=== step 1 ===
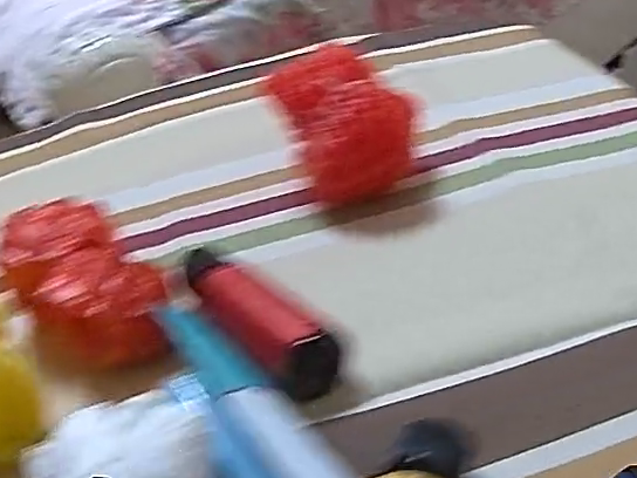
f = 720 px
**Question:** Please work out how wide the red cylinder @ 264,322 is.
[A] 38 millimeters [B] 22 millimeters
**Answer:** B

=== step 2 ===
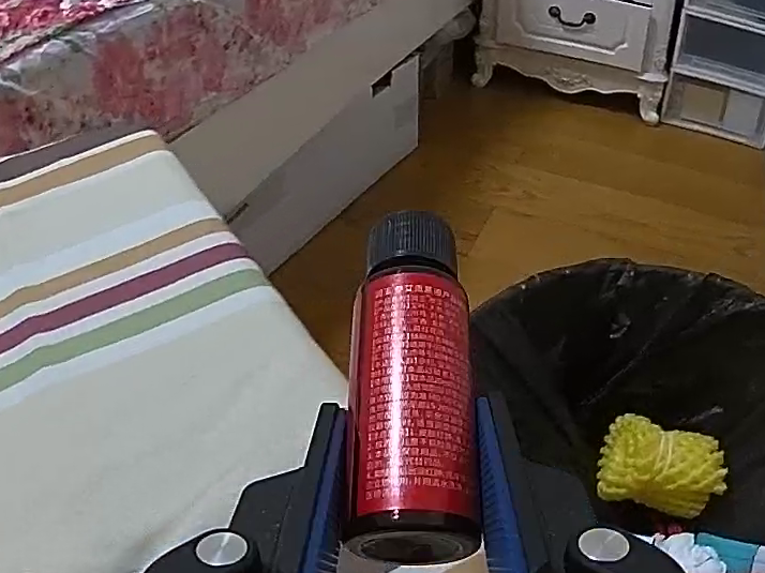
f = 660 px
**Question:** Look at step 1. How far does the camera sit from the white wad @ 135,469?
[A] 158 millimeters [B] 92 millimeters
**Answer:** A

